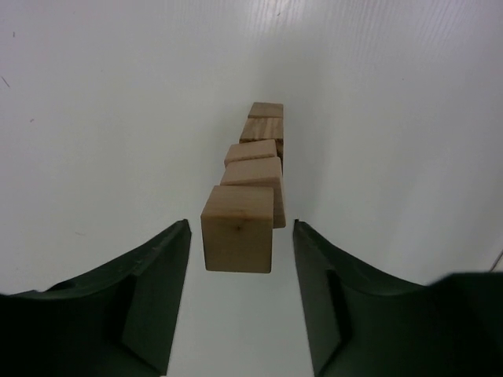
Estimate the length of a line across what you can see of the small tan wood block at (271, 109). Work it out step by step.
Actual span ≈ 3.0 cm
Edge pixels: (251, 109), (283, 110)
Span in pixels = √((283 - 251)² + (110 - 109)²) = 32 px
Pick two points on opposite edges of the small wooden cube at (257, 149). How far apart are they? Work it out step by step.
Actual span ≈ 3.0 cm
Edge pixels: (226, 156), (275, 146)
Span in pixels = √((275 - 226)² + (156 - 146)²) = 50 px
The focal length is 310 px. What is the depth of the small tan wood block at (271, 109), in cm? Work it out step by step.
Depth = focal length × actual span / span in pixels = 310 × 3.0 / 32 = 29.1 cm
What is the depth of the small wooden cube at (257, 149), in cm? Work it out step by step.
Depth = focal length × actual span / span in pixels = 310 × 3.0 / 50 = 18.6 cm
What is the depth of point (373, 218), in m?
0.355
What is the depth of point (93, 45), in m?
0.296
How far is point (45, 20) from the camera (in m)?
0.291
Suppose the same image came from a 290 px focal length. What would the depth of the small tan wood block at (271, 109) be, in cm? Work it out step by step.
Depth = focal length × actual span / span in pixels = 290 × 3.0 / 32 = 27.2 cm
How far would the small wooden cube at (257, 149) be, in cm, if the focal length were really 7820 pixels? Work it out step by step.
Depth = focal length × actual span / span in pixels = 7820 × 3.0 / 50 = 469.2 cm
